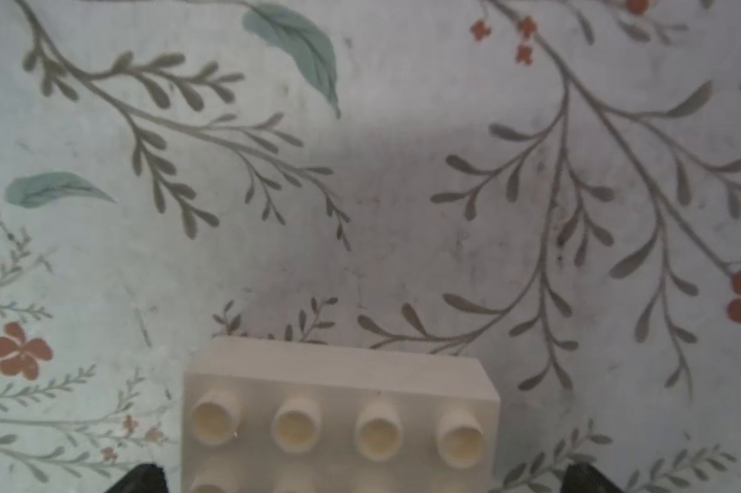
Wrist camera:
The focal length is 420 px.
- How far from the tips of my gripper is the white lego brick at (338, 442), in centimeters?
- approx. 2.1 cm
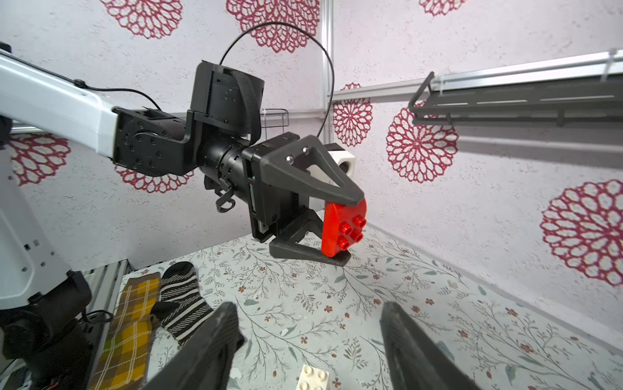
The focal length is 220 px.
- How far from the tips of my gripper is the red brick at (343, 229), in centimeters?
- approx. 9.3 cm
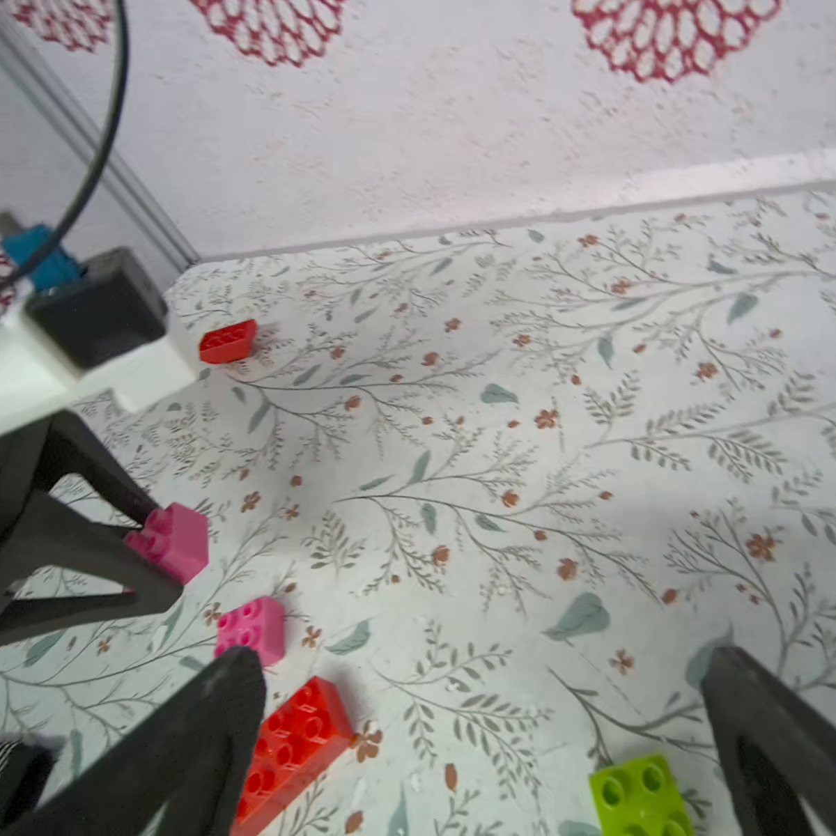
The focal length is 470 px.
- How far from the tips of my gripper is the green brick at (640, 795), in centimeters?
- approx. 13.3 cm
